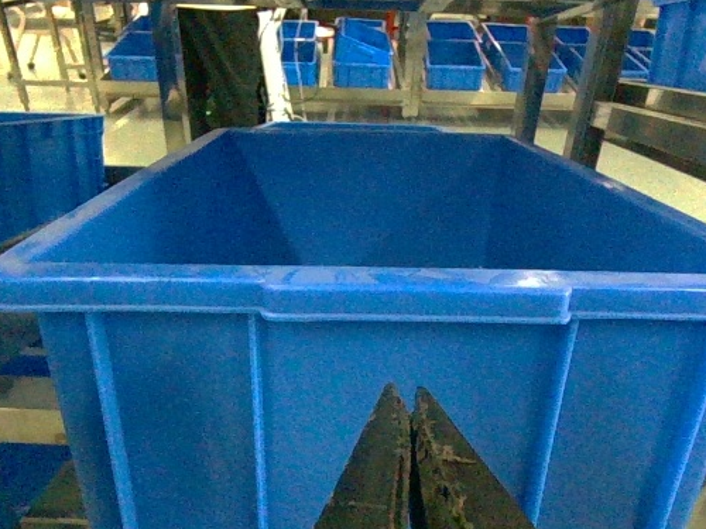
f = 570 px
- 40 centimeters: is the surface at (12, 164) farther than that from the camera?
- yes
- What distance separates the surface at (538, 480) from the camera? (in centimeters)
- approximately 27.1 centimeters
- camera to the surface at (695, 378) distance pls
(in centimeters)
- approximately 25.9 centimeters
- how far away is the surface at (603, 318) from the camera in this shot
(in centimeters)
- approximately 23.9 centimeters
- Distance of the surface at (372, 354) from the lens? (in centimeters)
- approximately 24.3 centimeters
- Guess how far the surface at (403, 344) is from the lens. (in centimeters)
- approximately 24.2 centimeters
- Is distance camera to the surface at (658, 325) smaller than 50 centimeters?
- yes
